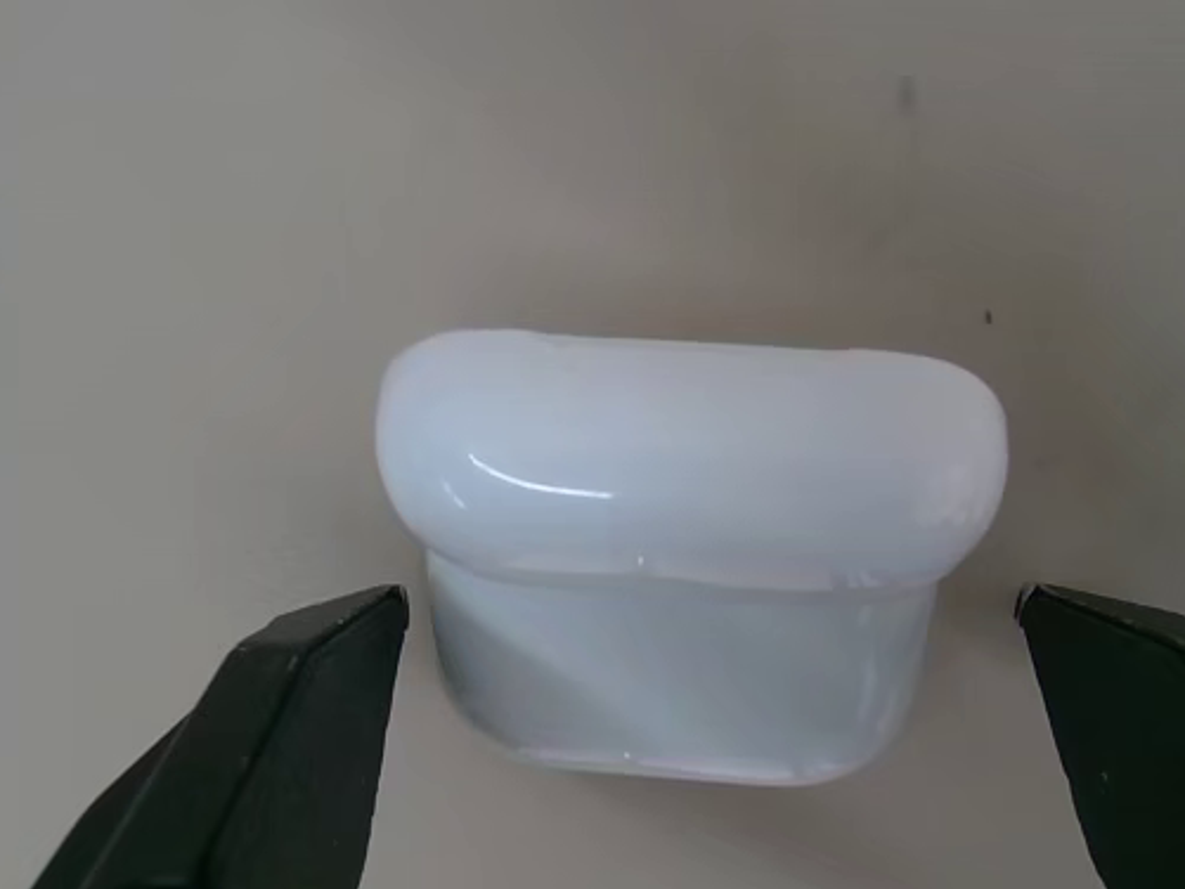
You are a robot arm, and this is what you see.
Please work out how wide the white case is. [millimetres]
44 mm

